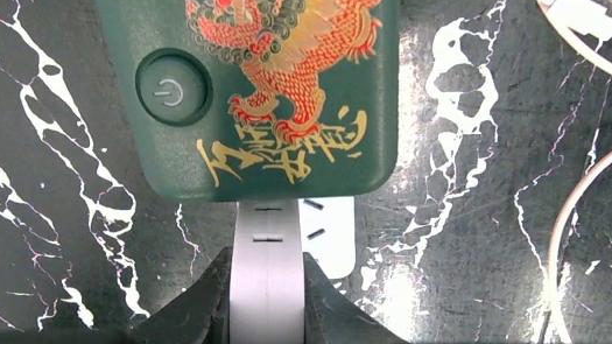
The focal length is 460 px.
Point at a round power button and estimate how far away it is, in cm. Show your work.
Pixel: (171, 83)
Opposite edges: (171, 54), (171, 124)
Size in the image = 124 - 54 = 70 px
Real size: about 1.4 cm
Distance from the camera = focal length * real size / size in the image = 460 * 1.4 / 70 = 9.2 cm
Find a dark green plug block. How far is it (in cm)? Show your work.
Pixel: (251, 25)
Opposite edges: (112, 57), (398, 57)
Size in the image = 398 - 112 = 286 px
Real size: about 5.5 cm
Distance from the camera = focal length * real size / size in the image = 460 * 5.5 / 286 = 8.8 cm
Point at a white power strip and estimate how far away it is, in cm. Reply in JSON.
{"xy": [326, 218], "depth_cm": 17.2}
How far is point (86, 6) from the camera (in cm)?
16.7
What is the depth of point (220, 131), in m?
0.092
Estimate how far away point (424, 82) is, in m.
0.168
